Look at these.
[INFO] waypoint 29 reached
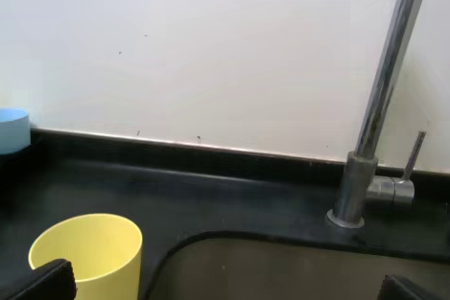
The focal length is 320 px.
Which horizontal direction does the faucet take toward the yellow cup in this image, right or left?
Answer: Left.
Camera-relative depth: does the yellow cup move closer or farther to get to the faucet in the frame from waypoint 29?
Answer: Farther.
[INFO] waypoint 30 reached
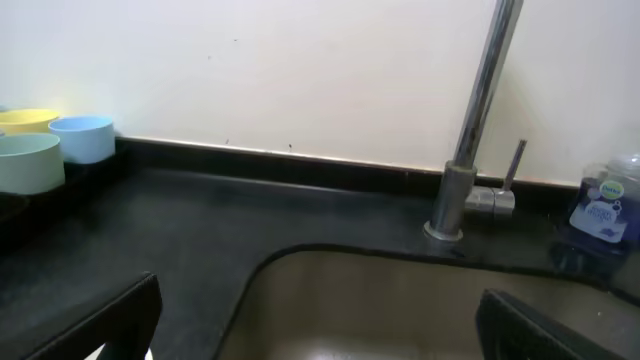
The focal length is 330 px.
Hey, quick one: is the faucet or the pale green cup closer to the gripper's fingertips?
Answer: The faucet.
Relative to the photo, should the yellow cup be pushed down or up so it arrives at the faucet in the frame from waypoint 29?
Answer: Up.
